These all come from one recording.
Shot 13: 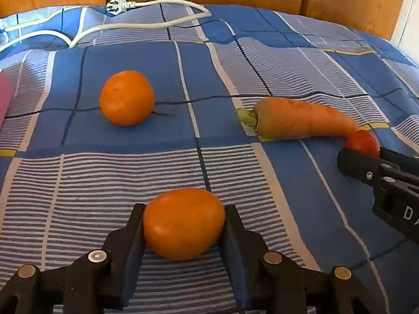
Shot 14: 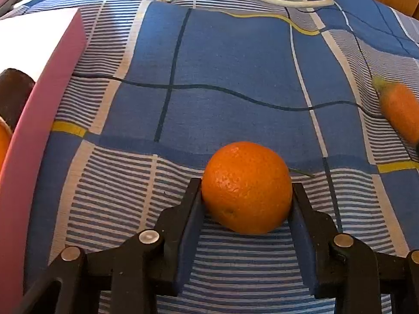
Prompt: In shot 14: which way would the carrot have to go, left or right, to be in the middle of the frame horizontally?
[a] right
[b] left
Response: b

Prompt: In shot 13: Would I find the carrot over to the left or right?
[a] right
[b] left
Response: a

